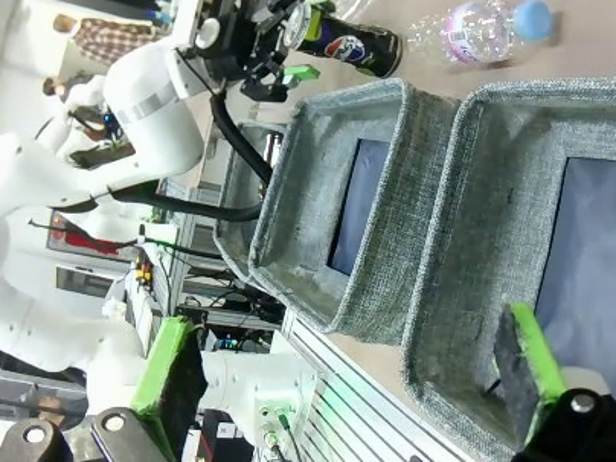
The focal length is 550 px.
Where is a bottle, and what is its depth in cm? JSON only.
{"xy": [485, 31], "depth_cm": 43.4}
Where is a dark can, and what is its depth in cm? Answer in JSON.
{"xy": [369, 49], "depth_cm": 64.1}
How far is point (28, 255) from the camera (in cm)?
484.5
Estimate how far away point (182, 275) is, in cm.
227.4
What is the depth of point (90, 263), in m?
3.261
